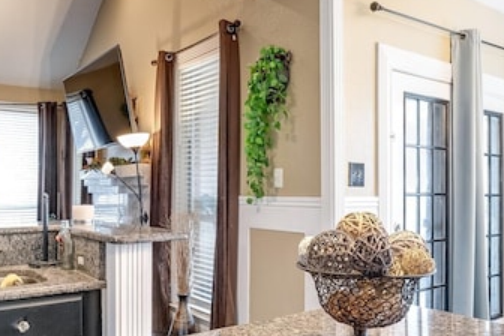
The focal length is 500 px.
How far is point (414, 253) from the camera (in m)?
0.876
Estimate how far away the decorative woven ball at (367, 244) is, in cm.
82.1
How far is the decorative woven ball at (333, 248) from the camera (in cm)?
85.2
